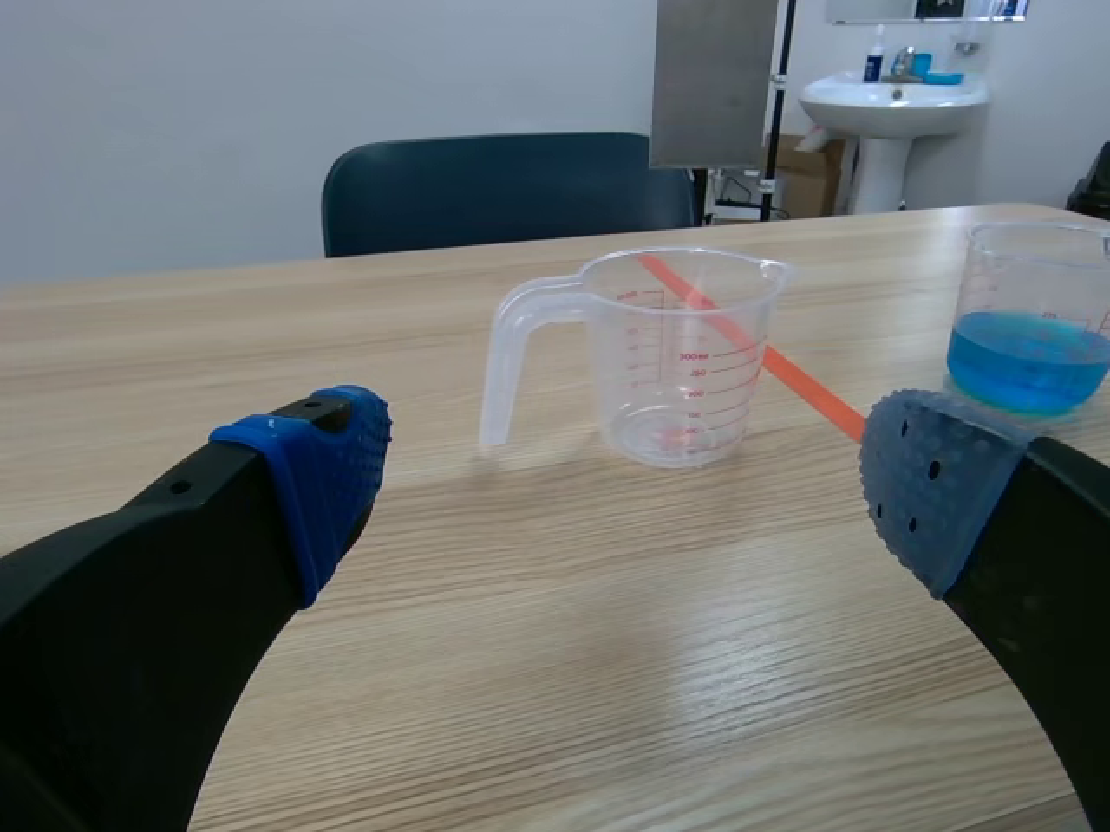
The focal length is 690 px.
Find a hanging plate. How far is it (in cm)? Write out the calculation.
Location: (713, 78)
Opposite edges: (655, 80), (767, 86)
Apparent size = sqrt((767 - 655)^2 + (86 - 80)^2) = 112 px
Physical size ≈ 4.6 cm
Distance from the camera = focal length * physical size / apparent size = 690 * 4.6 / 112 = 28.3 cm
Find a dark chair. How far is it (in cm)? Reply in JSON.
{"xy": [502, 188], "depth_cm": 79.7}
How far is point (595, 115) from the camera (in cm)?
144.3
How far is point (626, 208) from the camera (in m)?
0.82
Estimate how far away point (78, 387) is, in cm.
42.5
